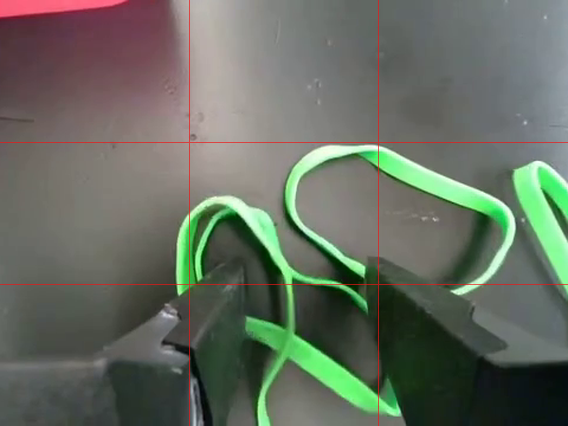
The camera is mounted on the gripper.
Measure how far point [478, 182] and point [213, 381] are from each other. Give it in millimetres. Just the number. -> 102
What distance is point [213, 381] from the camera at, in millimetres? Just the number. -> 74
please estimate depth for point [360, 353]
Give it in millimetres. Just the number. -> 114
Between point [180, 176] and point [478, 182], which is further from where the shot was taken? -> point [478, 182]
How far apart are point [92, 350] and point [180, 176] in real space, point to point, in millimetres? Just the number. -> 52
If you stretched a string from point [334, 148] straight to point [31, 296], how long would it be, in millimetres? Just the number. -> 92
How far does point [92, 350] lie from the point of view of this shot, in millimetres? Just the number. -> 98
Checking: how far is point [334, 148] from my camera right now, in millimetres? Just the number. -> 114
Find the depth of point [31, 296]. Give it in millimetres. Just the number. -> 96
